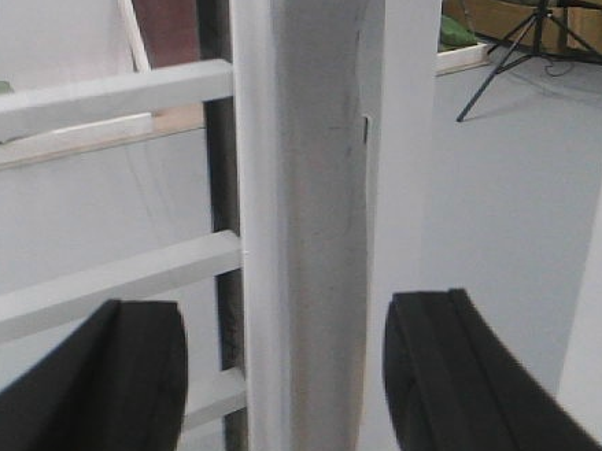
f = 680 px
- Between the surface at x=471, y=389 and the handle seen at x=328, y=210, how far is it? (in centimetres)
= 12.9
- Which is farther from the spot the photo was taken from, the surface at x=524, y=210 or the handle seen at x=328, y=210?
= surface at x=524, y=210
- How far away does the surface at x=19, y=411 sit from the point where this was shot? (in centimetres)
= 8.2
- Range to the surface at x=471, y=389? (in centimetres)
= 9.0
- Identify whichever of the surface at x=331, y=322 and the surface at x=461, y=310 lies farther from the camera.
= surface at x=331, y=322
- What is the depth value of the surface at x=98, y=326? (in centimetres)
= 10.2
